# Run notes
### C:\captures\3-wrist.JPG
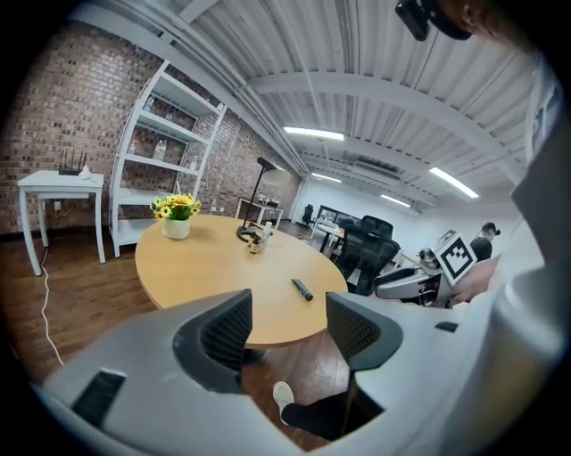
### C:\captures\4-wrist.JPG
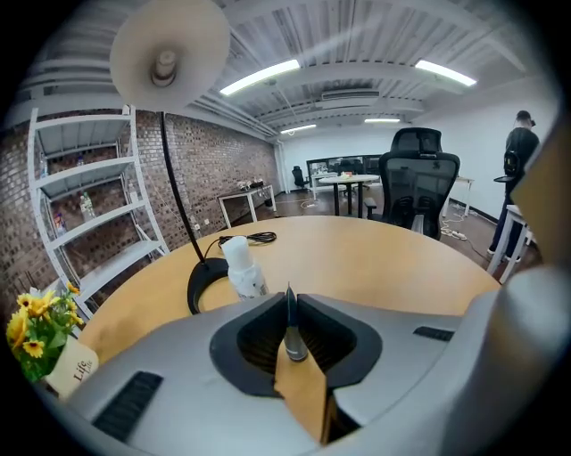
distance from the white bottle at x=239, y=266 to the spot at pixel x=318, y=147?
5.57 m
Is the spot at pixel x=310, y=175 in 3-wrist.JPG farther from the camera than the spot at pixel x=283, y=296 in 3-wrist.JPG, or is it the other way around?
That's the spot at pixel x=310, y=175 in 3-wrist.JPG.
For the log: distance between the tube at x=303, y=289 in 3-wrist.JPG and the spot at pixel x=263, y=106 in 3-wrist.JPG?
approx 2.92 m
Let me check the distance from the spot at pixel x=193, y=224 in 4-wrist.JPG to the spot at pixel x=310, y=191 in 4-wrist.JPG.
I get 4.21 m.
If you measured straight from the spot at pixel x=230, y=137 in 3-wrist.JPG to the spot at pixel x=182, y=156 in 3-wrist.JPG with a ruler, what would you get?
Roughly 1.08 m in a straight line.
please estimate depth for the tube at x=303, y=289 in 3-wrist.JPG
Its depth is about 0.43 m.
